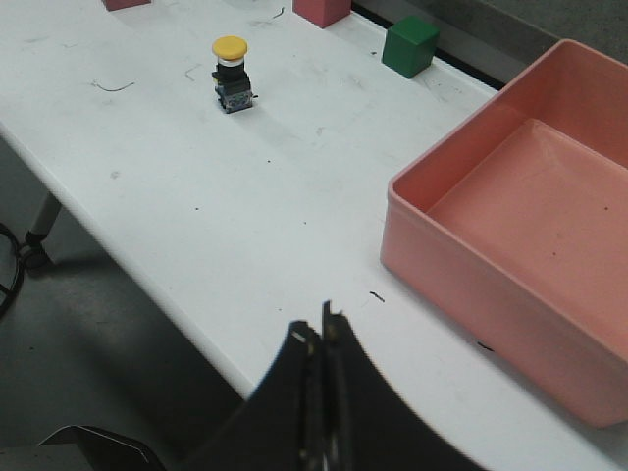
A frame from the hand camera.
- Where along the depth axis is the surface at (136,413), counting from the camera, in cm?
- Maybe 104.7 centimeters.
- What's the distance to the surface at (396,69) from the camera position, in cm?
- Close to 62.8 centimeters.
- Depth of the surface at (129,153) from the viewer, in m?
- That's 0.514 meters.
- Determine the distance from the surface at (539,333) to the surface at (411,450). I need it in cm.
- 32.3 centimeters or so.
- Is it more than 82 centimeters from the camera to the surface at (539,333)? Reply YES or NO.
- NO
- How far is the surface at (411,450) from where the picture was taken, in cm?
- Roughly 6.3 centimeters from the viewpoint.
